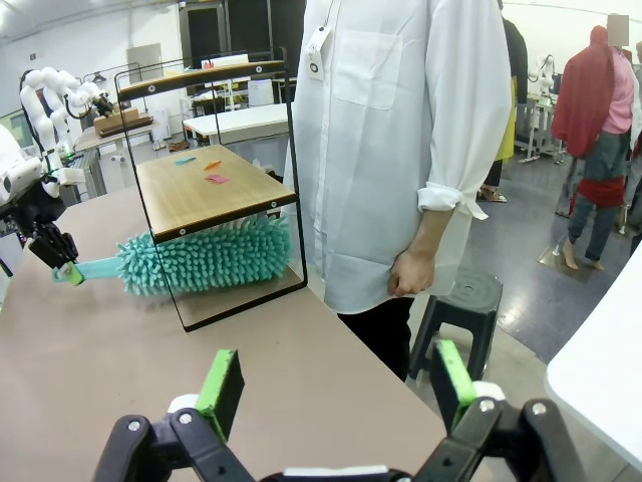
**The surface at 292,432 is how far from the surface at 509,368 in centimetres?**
130.0 cm

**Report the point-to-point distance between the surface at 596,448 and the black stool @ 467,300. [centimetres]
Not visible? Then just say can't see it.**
77.0 cm

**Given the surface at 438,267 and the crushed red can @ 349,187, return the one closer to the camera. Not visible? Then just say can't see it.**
can't see it

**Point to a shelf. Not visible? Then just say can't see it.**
206,191

